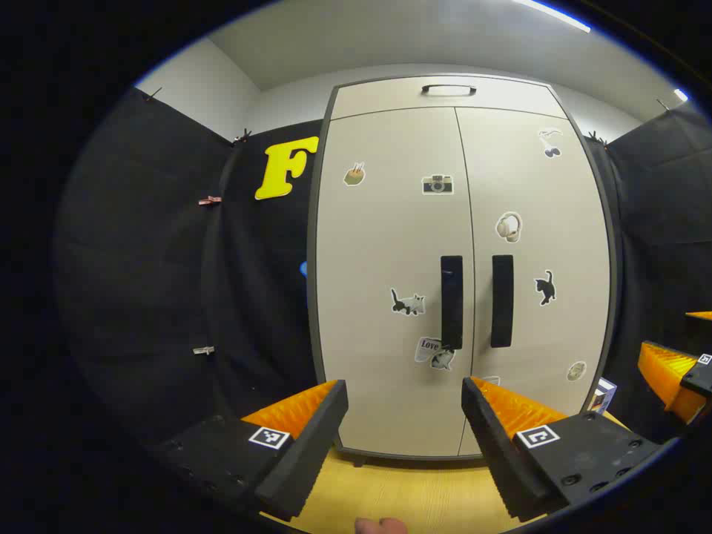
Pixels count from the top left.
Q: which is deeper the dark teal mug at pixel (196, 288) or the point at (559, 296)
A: no dark teal mug visible
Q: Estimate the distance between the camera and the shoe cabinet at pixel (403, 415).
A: 345 millimeters
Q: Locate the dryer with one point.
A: dryer not found
